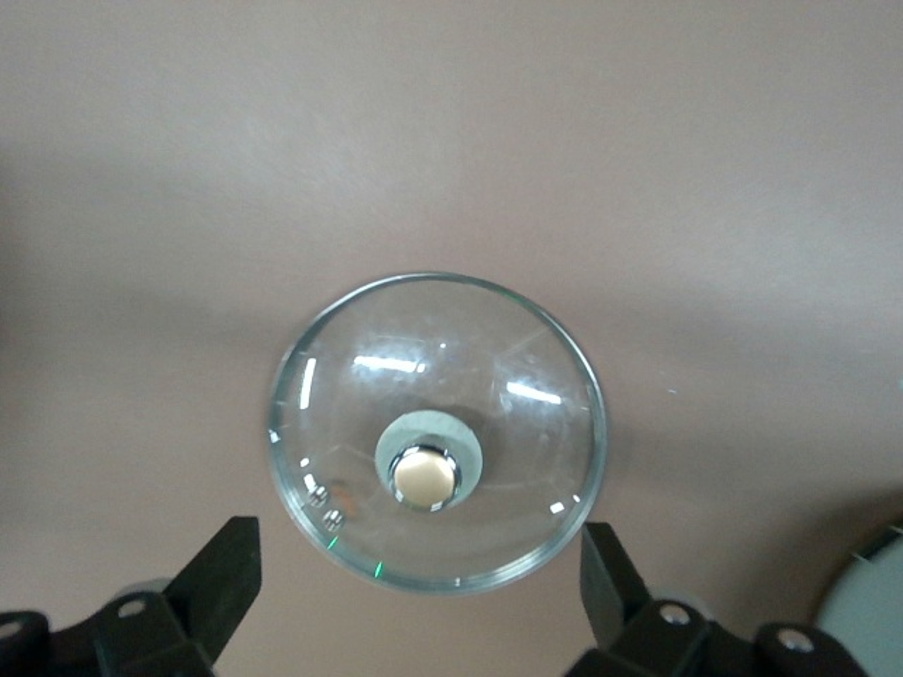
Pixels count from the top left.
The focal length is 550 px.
remaining gripper advance to the brass-coloured knob: 0.171m
forward distance from the jaw tips along the gripper's axis to the lid: 0.190m
